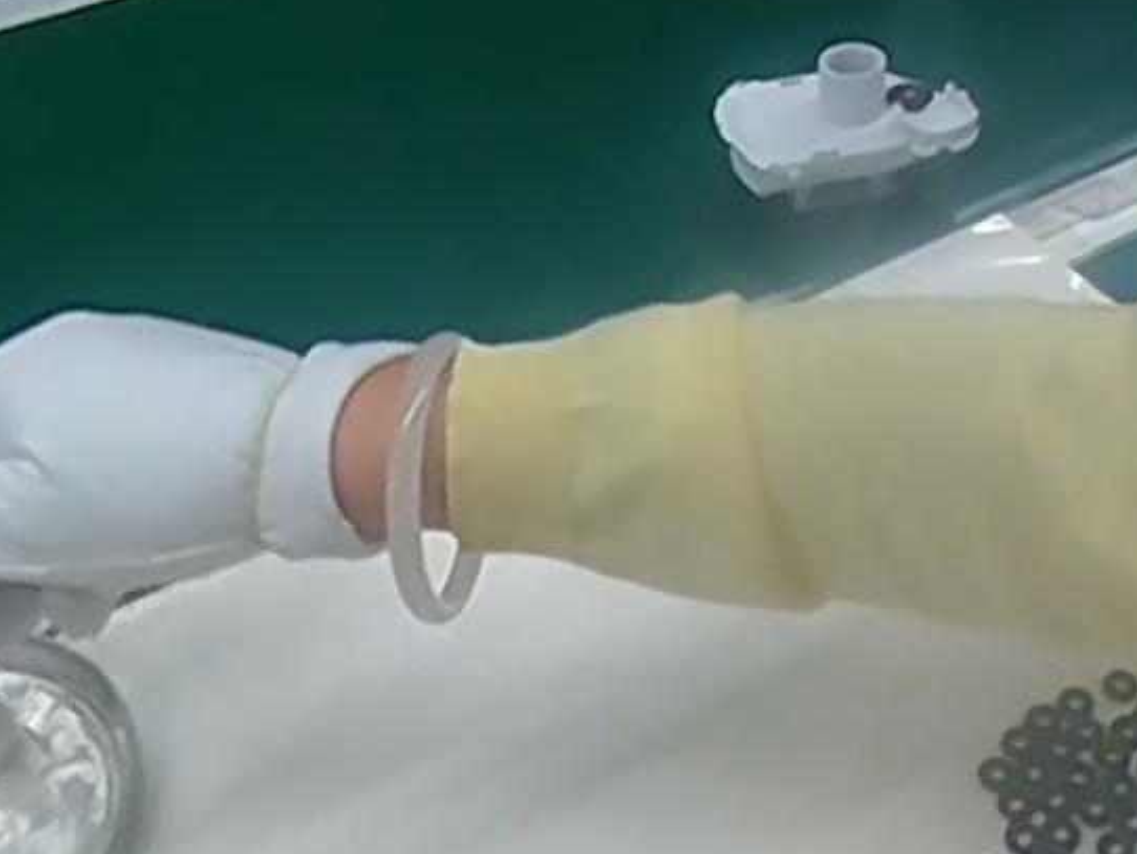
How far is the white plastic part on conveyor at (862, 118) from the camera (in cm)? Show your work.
Edges: (733, 171), (965, 90)
Actual span ≈ 10.3 cm
Span in pixels = sqrt((965 - 733)^2 + (171 - 90)^2) = 246 px
Focal length ≈ 1530 px
Distance = focal length * actual span / span in pixels = 1530 * 10.3 / 246 = 64.1 cm
